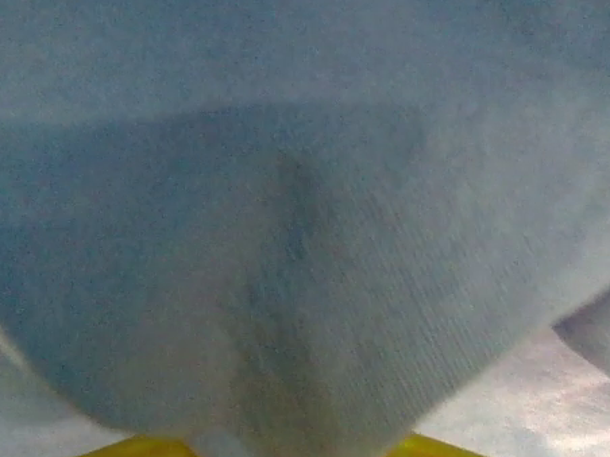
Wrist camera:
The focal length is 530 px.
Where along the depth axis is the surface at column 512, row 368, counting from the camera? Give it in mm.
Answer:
About 116 mm from the camera.
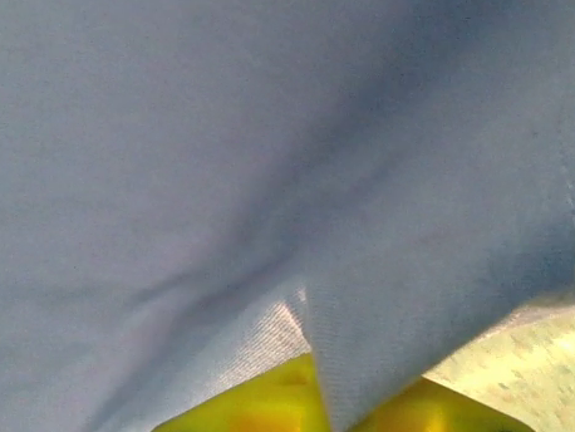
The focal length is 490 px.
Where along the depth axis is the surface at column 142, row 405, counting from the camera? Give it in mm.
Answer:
About 234 mm from the camera.
